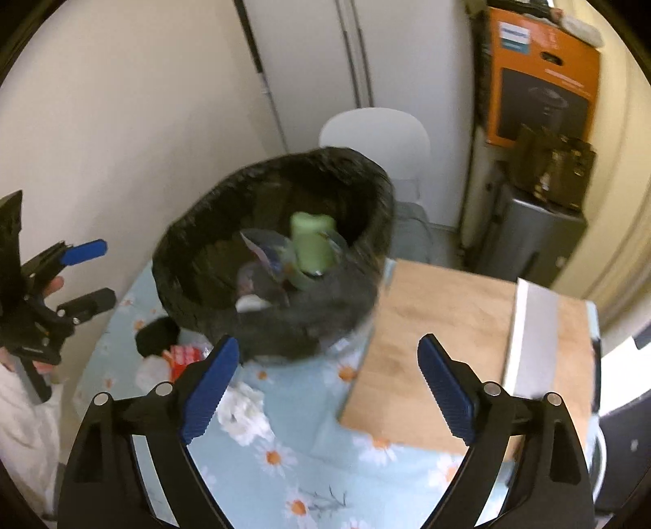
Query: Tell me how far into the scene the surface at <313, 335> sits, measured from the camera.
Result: 19.4 cm.
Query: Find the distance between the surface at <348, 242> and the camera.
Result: 37.5 cm.
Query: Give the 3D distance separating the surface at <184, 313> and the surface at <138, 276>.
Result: 50.3 cm.
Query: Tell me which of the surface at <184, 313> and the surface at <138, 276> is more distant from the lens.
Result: The surface at <138, 276>.
